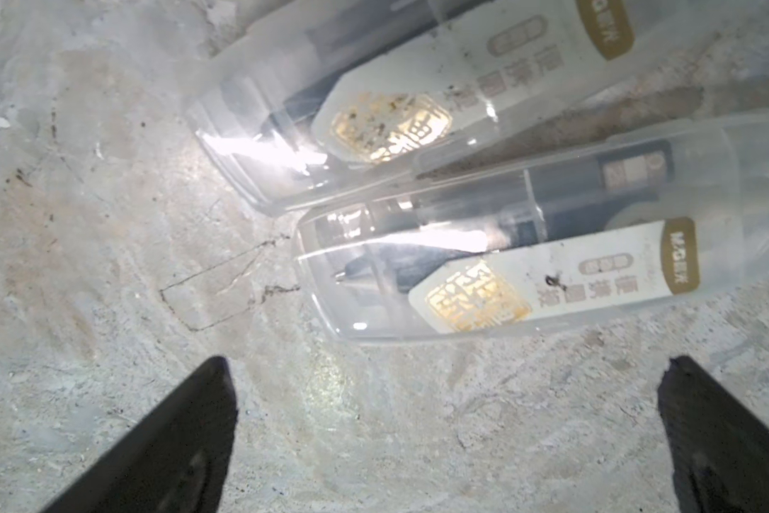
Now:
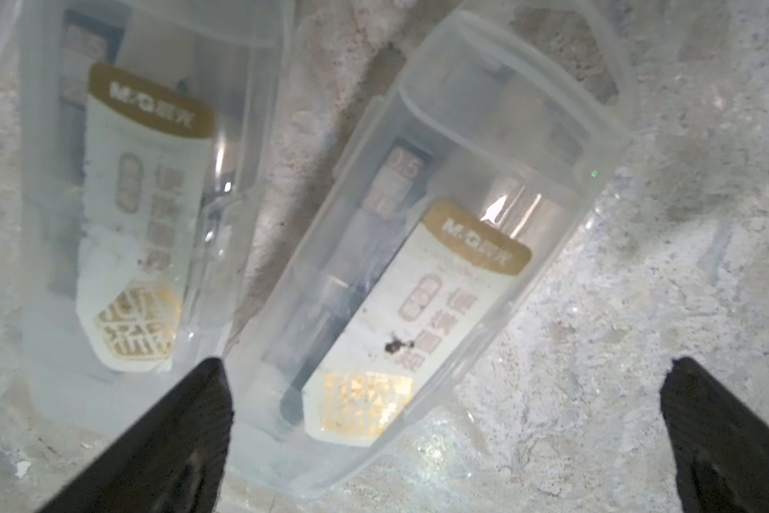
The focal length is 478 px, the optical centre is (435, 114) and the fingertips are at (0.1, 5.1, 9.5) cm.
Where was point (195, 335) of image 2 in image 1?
[412, 163]
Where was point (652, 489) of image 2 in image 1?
[530, 480]
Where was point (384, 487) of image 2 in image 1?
[342, 364]
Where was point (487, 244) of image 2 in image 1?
[683, 263]
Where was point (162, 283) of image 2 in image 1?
[443, 113]
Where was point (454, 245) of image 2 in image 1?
[665, 249]
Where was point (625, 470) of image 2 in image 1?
[529, 457]
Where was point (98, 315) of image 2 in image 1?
[363, 93]
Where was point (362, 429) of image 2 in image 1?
[455, 319]
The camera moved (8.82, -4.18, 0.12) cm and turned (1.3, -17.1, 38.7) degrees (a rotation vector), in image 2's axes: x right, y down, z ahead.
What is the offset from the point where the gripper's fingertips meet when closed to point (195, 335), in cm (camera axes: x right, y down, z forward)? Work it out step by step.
In image 1: (412, 163)
Lens distortion: small
With the camera's turn undone = (412, 163) rotated by (-1.3, 17.1, -38.7) degrees = (588, 131)
Parallax in x = 588 − 195 = 393 px
Pixels from centre = 588 − 435 = 153 px
Depth = (focal length × move right − pixels from centre × move ahead) ÷ parallax = (478 × 8.82 − 153 × 0.12) ÷ 393 = (4215.96 − 18.36) ÷ 393 = 4197.6 ÷ 393 = 10.7 cm
Right of the camera ≈ -5.4 cm
Down from the camera ≈ 4.6 cm
Offset = (right, down, depth) − fingertips = (-5.4, 4.6, 10.7) − (0.1, 5.1, 9.5) = (-5.5, -0.5, 1.2) cm
Is that point where the fingertips would close? no
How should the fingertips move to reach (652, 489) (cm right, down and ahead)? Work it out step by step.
In image 1: (530, 480)
Lens distortion: small
With the camera's turn undone = (530, 480) rotated by (-1.3, 17.1, -38.7) degrees = (960, 349)
Parallax in x = 960 − 652 = 308 px
Pixels from centre = 960 − 435 = 525 px
Depth = (focal length × move right − pixels from centre × move ahead) ÷ parallax = (478 × 8.82 − 525 × 0.12) ÷ 308 = (4215.96 − 63) ÷ 308 = 4152.96 ÷ 308 = 13.5 cm
Right of the camera ≈ 6.1 cm
Down from the camera ≈ 9.9 cm
Offset = (right, down, depth) − fingertips = (6.1, 9.9, 13.5) − (0.1, 5.1, 9.5) = (6.0, 4.8, 4.0) cm
Is that point where the fingertips would close? no
